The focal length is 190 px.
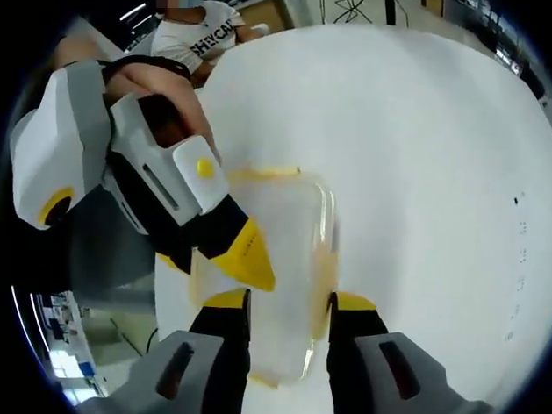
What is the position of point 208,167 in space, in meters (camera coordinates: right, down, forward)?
(-0.025, -0.015, 0.066)

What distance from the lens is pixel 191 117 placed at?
7.9 centimetres

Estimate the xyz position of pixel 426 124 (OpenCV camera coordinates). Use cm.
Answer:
(19.6, -11.1, 16.7)

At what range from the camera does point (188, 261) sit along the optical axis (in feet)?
0.481

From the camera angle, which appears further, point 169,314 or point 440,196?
point 169,314

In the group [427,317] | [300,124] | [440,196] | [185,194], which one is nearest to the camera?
[185,194]

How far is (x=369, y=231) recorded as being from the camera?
169 mm

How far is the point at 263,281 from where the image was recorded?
0.090 m

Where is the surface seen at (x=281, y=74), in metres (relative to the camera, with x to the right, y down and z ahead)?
(0.007, -0.241, 0.276)

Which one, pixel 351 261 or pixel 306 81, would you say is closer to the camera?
pixel 351 261

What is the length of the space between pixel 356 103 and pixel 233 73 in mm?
291

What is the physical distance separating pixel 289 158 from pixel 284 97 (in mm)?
115

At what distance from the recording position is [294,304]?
0.579 ft

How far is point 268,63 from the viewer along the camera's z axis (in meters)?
0.301

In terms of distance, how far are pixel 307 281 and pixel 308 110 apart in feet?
0.708

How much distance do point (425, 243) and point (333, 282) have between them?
0.348ft

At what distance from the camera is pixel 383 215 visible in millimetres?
167

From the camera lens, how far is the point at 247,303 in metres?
0.094

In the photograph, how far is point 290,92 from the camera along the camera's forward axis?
0.831 ft

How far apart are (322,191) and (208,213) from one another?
148mm

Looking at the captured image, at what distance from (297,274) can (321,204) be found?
0.078 meters

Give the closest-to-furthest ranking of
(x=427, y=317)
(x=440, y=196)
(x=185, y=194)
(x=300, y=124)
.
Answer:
(x=185, y=194) → (x=427, y=317) → (x=440, y=196) → (x=300, y=124)

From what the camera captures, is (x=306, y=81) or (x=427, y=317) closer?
(x=427, y=317)
